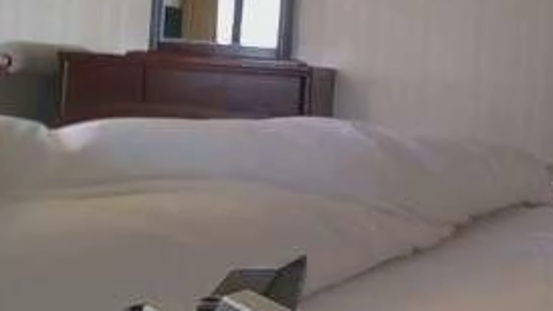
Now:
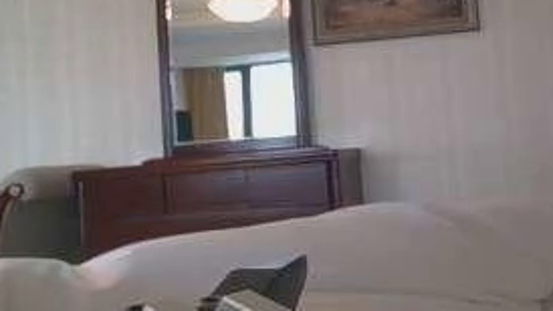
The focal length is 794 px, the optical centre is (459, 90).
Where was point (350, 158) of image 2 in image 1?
[324, 77]
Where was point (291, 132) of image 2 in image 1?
[273, 44]
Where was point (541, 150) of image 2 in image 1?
[507, 96]
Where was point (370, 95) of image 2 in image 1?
[352, 20]
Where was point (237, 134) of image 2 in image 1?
[224, 38]
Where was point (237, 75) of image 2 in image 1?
out of view
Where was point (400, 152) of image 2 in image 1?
[372, 78]
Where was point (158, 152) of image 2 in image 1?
[143, 45]
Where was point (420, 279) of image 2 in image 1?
[342, 186]
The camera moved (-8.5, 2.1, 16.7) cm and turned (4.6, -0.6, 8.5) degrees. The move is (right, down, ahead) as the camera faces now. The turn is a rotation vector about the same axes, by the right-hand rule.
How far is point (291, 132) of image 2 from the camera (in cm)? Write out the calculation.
Same point in image 1: (273, 44)
Lens distortion: small
Corrected for the turn = (273, 44) rotated by (-4.6, 0.6, -8.5) degrees = (282, 135)
Shift in x = 282 - 291 = -9 px, too small to triangulate
Estimated depth: about 370.7 cm
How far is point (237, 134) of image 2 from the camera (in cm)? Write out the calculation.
Same point in image 1: (224, 38)
Lens distortion: small
Corrected for the turn = (224, 38) rotated by (-4.6, 0.6, -8.5) degrees = (233, 136)
Shift in x = 233 - 237 = -4 px, too small to triangulate
Estimated depth: about 372.7 cm
